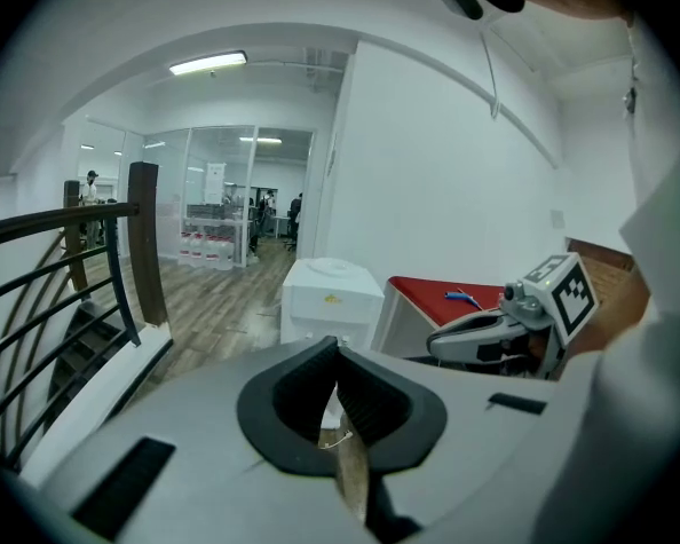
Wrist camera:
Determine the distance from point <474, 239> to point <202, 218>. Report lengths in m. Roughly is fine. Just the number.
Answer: 3.6
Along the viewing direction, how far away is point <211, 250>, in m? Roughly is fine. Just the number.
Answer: 2.3
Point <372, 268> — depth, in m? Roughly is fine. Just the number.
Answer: 0.9
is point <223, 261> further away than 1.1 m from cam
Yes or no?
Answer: Yes.
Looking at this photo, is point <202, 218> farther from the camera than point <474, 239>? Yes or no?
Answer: Yes.
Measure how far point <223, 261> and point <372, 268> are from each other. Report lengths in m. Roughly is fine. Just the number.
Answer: 2.5
